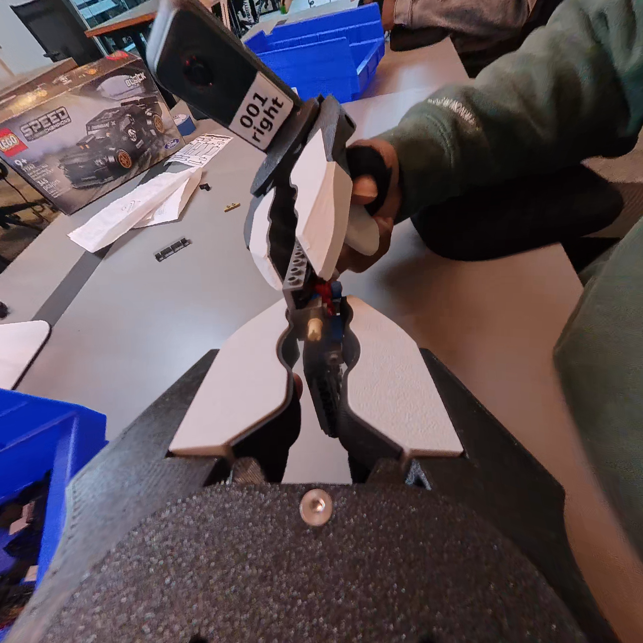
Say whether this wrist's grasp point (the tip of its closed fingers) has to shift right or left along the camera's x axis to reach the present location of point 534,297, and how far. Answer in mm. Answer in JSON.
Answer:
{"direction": "right", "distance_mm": 181}

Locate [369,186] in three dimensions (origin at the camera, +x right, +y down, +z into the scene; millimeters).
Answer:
(28, -79, 157)

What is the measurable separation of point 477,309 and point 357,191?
6.06 inches

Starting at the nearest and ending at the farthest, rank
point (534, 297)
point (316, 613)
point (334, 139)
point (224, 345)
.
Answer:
point (316, 613), point (224, 345), point (334, 139), point (534, 297)

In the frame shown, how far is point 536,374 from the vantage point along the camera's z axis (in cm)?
19.6

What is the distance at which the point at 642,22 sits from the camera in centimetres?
18.0

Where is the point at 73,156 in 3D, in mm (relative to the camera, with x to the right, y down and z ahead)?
(-417, -278, 454)

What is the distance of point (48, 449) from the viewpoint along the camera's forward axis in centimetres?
20.8

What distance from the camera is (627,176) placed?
0.437 m

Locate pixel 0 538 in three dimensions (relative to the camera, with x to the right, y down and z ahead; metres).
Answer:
(-0.243, 0.164, 0.204)

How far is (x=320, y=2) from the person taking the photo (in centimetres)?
222.0

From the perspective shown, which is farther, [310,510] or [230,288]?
[230,288]

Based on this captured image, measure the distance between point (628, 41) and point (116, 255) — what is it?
1.842 ft

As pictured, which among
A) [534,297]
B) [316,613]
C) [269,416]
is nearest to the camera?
[316,613]

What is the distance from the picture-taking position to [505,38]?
0.662 meters

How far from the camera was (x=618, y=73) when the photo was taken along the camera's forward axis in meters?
0.201

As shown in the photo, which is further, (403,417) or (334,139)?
(334,139)

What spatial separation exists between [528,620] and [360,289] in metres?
0.245

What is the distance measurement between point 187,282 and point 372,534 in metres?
0.344

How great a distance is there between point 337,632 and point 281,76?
710 millimetres

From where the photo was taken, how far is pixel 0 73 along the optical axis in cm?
342.8

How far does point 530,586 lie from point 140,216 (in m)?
0.521

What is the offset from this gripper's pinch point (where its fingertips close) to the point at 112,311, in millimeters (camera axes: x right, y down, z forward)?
(-253, -2, 184)

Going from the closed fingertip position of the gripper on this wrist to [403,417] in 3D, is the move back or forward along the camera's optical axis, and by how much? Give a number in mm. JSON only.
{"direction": "back", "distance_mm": 73}

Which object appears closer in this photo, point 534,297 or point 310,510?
point 310,510

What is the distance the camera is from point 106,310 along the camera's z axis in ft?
1.085

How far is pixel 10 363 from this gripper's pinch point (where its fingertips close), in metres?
0.392
